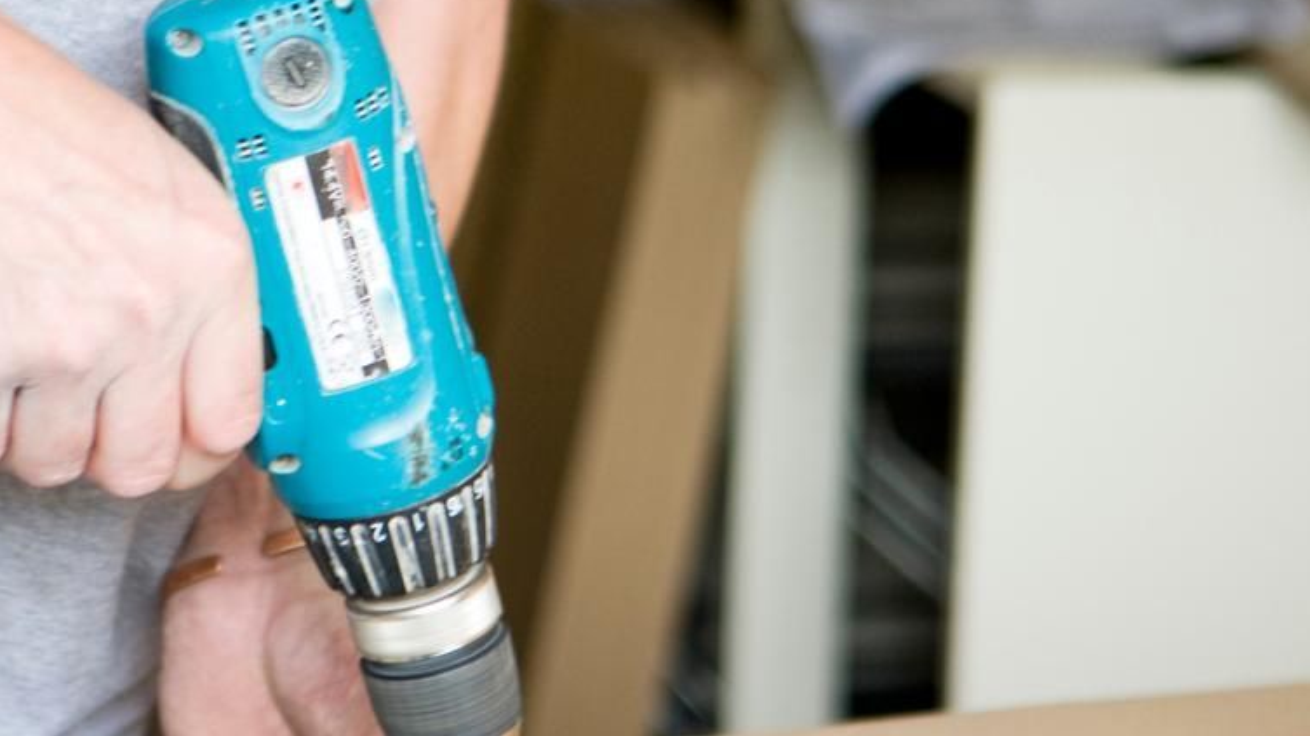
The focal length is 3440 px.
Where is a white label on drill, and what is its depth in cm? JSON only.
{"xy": [340, 267], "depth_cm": 85.2}
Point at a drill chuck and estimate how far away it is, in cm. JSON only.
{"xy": [444, 682], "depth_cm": 87.7}
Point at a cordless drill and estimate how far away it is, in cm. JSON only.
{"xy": [336, 434], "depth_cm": 86.4}
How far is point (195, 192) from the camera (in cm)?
82.8
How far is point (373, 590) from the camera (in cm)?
88.2
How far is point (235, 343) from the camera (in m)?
0.842
